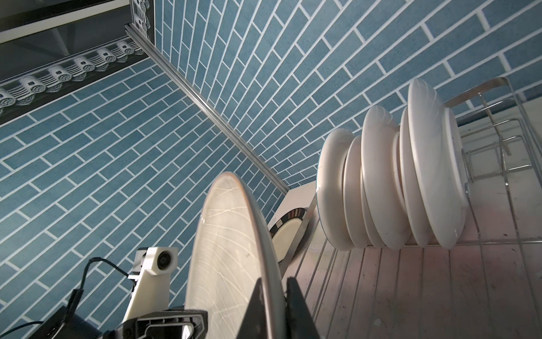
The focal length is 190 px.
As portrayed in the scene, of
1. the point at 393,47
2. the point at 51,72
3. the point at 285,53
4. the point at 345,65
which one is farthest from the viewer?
the point at 51,72

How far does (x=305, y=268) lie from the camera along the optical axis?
46.5 cm

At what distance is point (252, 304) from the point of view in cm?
7.3

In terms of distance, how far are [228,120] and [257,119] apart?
181mm

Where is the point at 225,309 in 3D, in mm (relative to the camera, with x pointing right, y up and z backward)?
(-41, -117, -168)

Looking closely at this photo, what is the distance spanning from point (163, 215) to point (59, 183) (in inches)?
11.87

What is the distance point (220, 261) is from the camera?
18.7 centimetres

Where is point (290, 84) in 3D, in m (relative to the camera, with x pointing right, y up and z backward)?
(0.064, 0.246, -0.612)

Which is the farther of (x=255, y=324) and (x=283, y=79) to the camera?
(x=283, y=79)

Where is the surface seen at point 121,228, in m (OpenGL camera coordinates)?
(-0.499, -0.184, -0.647)

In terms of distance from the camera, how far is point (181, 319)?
0.618ft

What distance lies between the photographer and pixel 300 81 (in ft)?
1.921

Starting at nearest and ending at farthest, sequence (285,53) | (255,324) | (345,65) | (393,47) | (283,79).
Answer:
1. (255,324)
2. (393,47)
3. (345,65)
4. (285,53)
5. (283,79)

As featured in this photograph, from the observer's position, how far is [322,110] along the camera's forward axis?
1.993ft

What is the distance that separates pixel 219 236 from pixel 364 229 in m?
0.210

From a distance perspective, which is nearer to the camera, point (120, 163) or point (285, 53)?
point (285, 53)

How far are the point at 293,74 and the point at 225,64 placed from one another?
27.3cm

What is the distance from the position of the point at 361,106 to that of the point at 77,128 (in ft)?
2.993

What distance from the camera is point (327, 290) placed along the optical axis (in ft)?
1.226

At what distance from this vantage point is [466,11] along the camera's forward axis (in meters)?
0.333

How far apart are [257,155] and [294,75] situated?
17.56 inches

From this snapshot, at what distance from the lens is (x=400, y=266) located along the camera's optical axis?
30.1cm

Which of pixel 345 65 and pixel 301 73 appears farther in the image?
pixel 301 73
